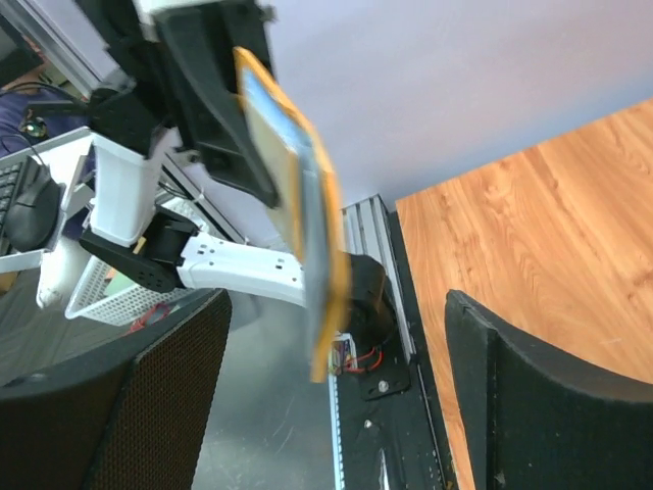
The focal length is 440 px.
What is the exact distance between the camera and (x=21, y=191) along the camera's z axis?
58.8 cm

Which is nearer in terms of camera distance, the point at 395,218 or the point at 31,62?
the point at 31,62

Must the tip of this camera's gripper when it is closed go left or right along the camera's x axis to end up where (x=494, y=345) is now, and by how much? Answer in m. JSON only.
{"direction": "right", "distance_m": 0.033}

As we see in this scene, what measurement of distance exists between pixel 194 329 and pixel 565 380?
8.8cm

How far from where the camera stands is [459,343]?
0.127 m

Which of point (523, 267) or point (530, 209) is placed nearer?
point (523, 267)

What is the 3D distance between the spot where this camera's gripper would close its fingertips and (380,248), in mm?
619

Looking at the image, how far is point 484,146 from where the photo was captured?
780 mm

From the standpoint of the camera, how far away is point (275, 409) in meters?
0.645

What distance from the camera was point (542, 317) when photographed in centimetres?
53.8

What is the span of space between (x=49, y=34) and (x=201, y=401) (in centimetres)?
69.3

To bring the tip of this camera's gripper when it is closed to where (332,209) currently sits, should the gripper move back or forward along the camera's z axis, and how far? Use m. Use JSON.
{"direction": "forward", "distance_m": 0.024}

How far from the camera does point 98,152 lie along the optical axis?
16.55 inches

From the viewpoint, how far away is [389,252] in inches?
29.28

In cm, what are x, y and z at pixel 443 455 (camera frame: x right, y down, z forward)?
(13.4, 24.1, 49.4)

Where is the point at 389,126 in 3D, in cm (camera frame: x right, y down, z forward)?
(11.0, -20.6, 75.3)

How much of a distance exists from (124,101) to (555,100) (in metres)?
0.675

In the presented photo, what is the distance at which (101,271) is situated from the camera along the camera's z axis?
0.990 m

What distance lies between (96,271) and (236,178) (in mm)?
836

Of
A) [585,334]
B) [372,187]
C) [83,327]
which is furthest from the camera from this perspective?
[83,327]

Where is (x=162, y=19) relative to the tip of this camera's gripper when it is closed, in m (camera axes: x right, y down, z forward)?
(-0.093, -0.142, 0.095)

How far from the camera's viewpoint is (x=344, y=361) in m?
0.633

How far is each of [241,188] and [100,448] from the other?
0.213 meters

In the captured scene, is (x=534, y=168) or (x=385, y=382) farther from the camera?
(x=534, y=168)

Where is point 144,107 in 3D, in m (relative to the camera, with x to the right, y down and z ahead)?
(-0.148, -0.112, 0.366)

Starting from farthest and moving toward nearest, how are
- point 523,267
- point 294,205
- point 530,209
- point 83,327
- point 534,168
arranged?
1. point 83,327
2. point 534,168
3. point 530,209
4. point 523,267
5. point 294,205
